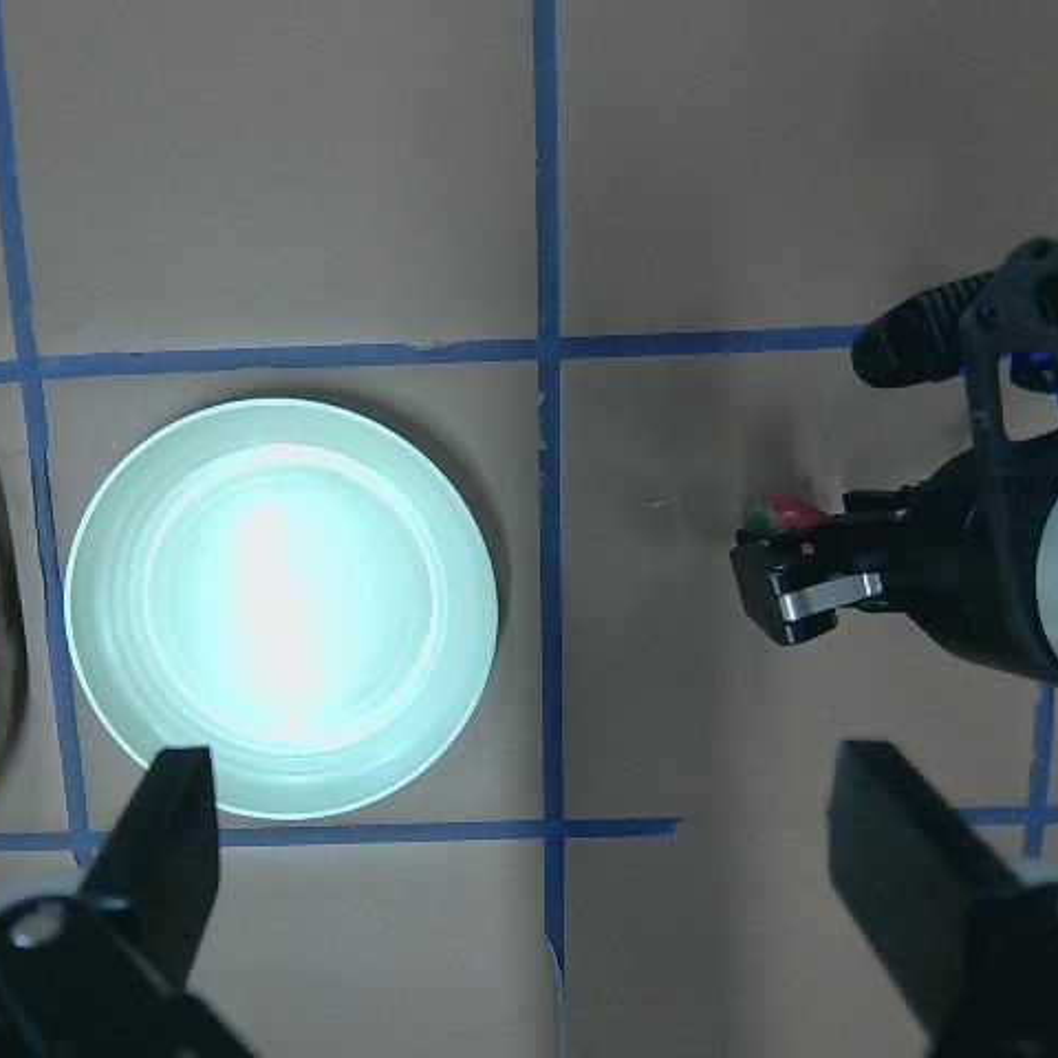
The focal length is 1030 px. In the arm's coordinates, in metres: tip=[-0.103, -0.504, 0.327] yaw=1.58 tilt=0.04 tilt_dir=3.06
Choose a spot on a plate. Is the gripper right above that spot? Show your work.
Plate: pixel (281, 600)
Going straight down, the gripper lands at: (486, 490)
Error right in the picture ≈ -0.097 m
Error up in the picture ≈ -0.051 m
Picture right, in the arm's axes = (cos(yaw), sin(yaw)) = (cos(1.58), sin(1.58)) = (-0.009, 1.000)
Picture up, in the arm's axes = (-sin(yaw), cos(yaw)) = (-1.000, -0.009)
Move = error right × picture right + error up × picture up = -0.097 × (-0.009, 1.000) + (-0.051) × (-1.000, -0.009) = (0.052, -0.097) m
Target = tip + move = (-0.103, -0.504) + (0.052, -0.097) = (-0.051, -0.601) m
Length of the move = √(0.052² + (-0.097)²) = 0.110 m
Lined up (within 0.02 m)? 0.110 ≥ 0.02, so no
